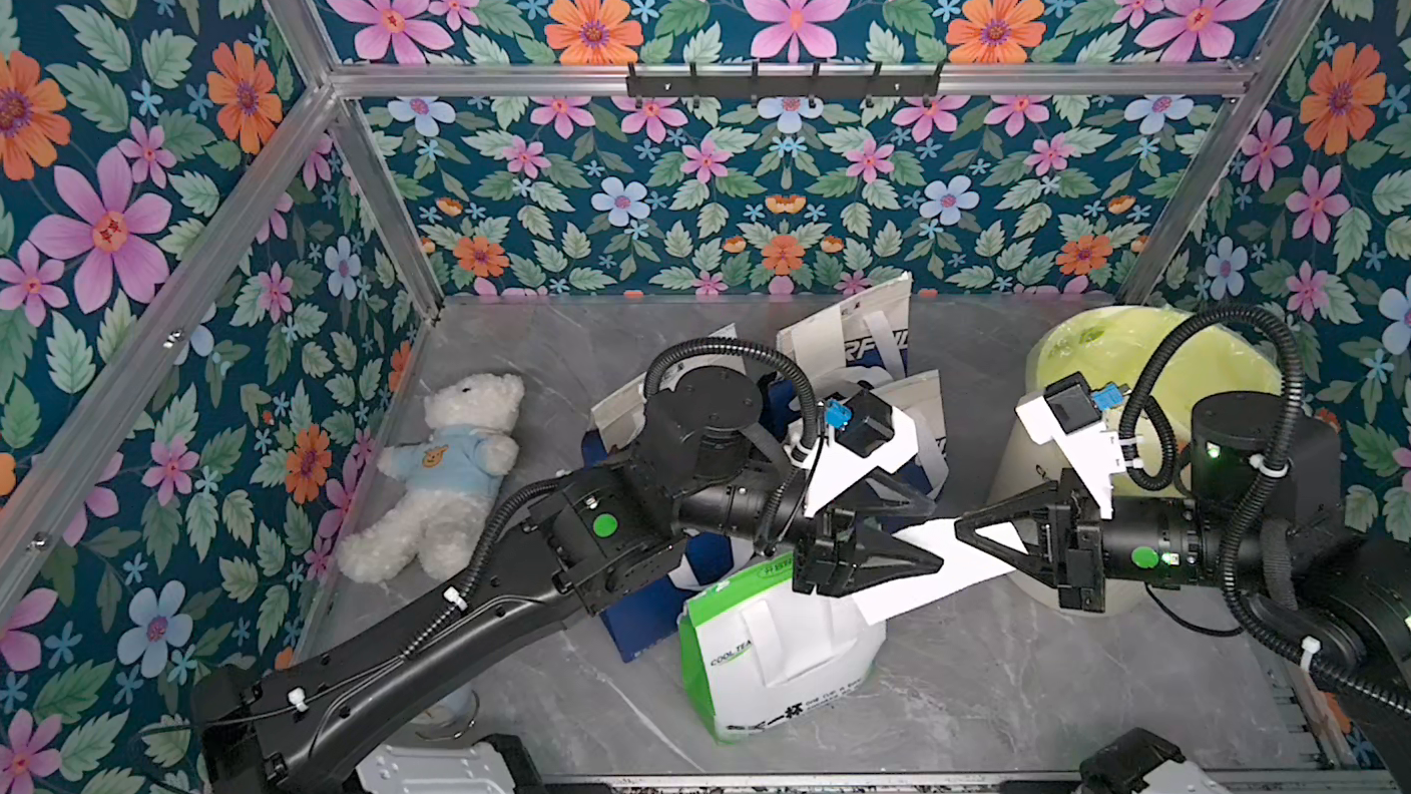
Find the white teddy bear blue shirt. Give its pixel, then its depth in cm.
(448, 476), 94.2 cm
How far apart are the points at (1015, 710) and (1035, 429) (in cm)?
49.1
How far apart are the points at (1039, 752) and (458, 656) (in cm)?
66.6
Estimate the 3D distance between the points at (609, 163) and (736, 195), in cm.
19.2
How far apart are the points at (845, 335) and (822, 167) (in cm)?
30.9
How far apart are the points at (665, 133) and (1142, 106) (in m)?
0.653
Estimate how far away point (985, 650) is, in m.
0.870
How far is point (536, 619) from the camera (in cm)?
44.3
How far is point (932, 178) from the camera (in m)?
1.094
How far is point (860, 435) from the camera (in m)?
0.457
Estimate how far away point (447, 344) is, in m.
1.173
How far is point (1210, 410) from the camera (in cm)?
44.6
